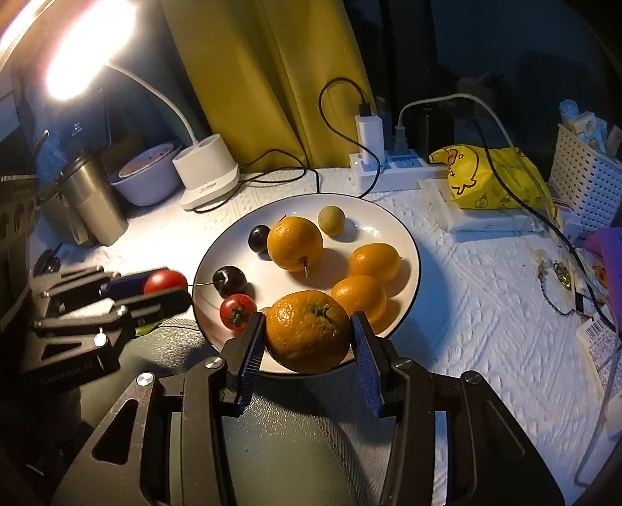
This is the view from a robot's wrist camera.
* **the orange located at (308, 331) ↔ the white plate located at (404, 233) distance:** 12 centimeters
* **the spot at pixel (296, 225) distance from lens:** 18 centimeters
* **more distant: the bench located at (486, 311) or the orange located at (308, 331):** The bench
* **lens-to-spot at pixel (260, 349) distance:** 10 centimeters
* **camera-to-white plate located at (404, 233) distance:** 18 centimeters
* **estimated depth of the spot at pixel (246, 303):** 16 centimeters
